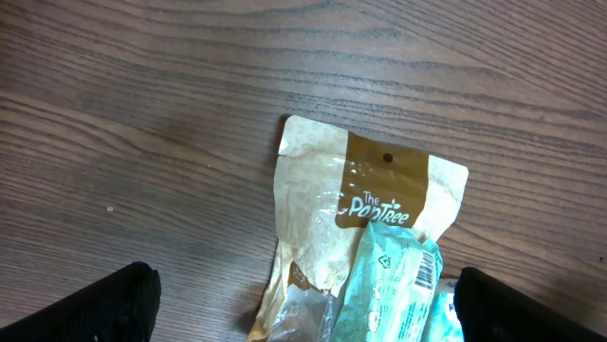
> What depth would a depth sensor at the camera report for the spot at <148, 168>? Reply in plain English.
The camera sees the spot at <148, 168> at a depth of 21.3 centimeters.
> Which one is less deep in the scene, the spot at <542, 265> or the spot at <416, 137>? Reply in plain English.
Of the two, the spot at <542, 265> and the spot at <416, 137>, the one nearest the camera is the spot at <416, 137>.
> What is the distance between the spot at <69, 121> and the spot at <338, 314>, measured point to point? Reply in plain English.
Straight-line distance, the spot at <69, 121> to the spot at <338, 314>: 22.0 centimeters.
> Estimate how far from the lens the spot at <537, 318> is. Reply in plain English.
The spot at <537, 318> is at a depth of 6.4 centimeters.
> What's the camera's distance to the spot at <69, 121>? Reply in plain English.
The distance from the camera to the spot at <69, 121> comes out to 20.0 centimeters.
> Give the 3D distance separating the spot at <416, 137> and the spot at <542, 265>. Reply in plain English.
Going straight from the spot at <416, 137> to the spot at <542, 265> covers 17.6 centimeters.
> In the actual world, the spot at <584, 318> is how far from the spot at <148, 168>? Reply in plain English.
Taking depth into account, the spot at <584, 318> and the spot at <148, 168> are 41.5 centimeters apart.
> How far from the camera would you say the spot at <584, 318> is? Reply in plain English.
The estimated depth of the spot at <584, 318> from the camera is 29.6 centimeters.
